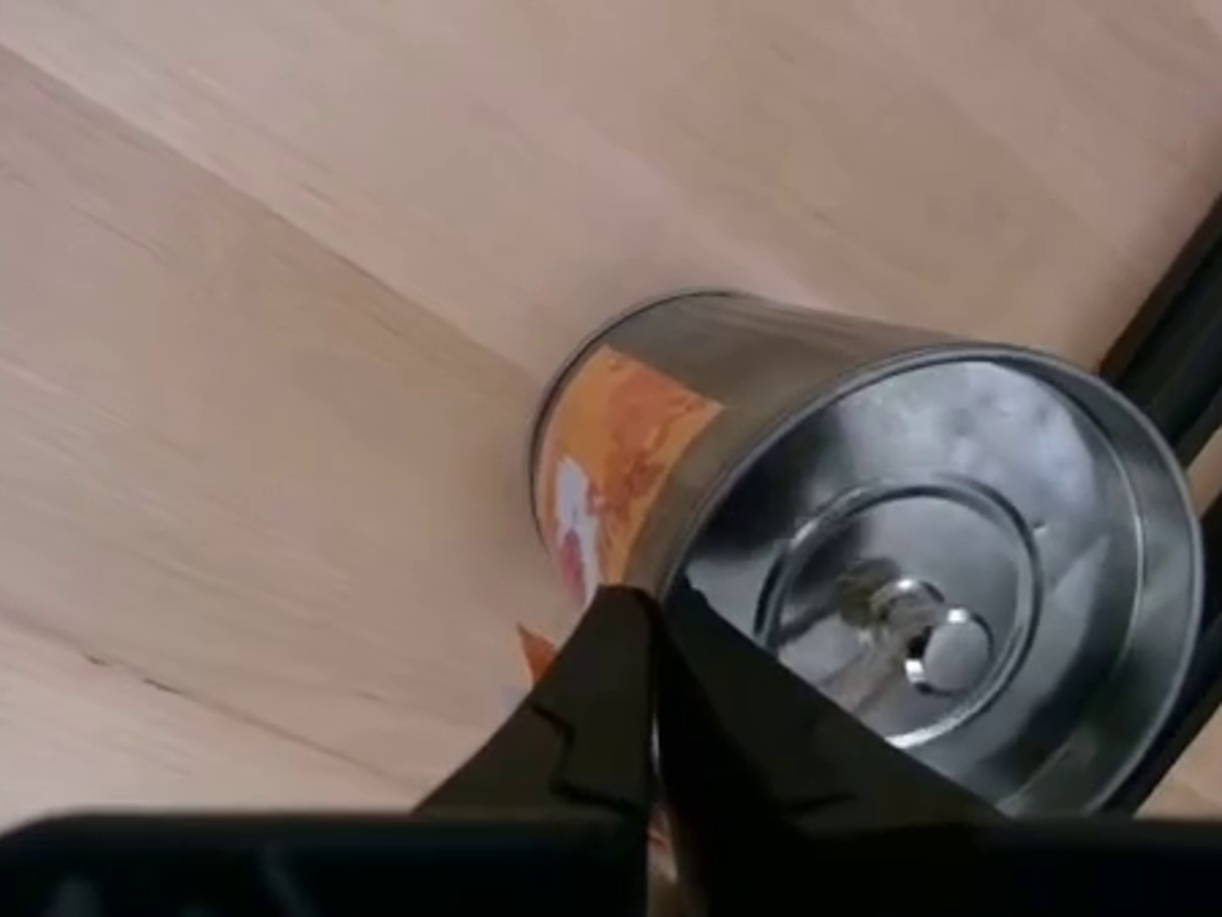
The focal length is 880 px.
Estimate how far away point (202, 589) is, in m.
0.17
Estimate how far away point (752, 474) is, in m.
0.12
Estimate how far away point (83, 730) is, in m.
0.18
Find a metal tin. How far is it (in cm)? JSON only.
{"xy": [899, 485], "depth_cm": 11.9}
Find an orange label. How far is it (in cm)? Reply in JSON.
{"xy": [627, 420], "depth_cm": 14.0}
